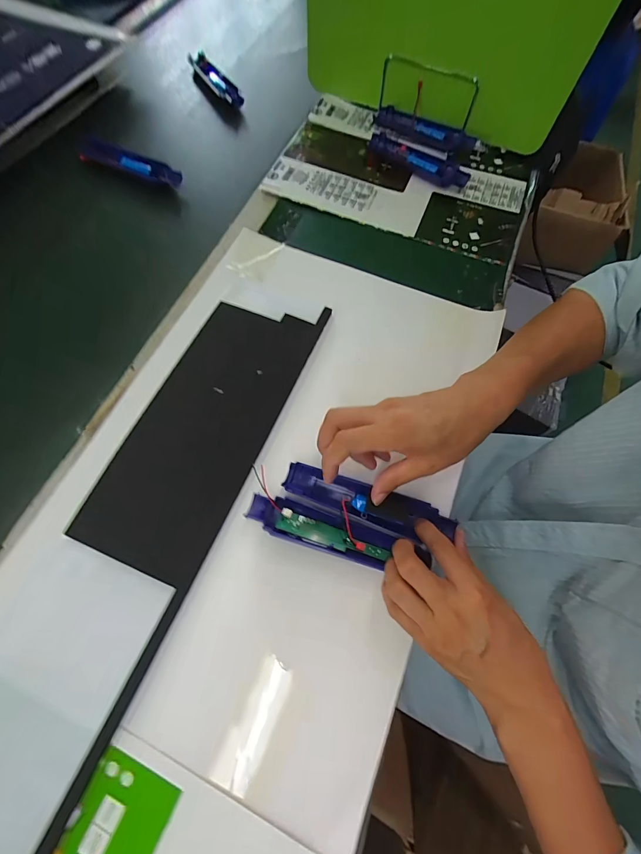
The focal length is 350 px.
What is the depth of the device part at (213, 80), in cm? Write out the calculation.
Endpoints: (188, 54), (241, 108)
True size: about 13.1 cm
Size in the image = sqrt((241 - 188)^2 + (108 - 54)^2) = 76 px
Distance = focal length * true size / size in the image = 350 * 13.1 / 76 = 60.3 cm
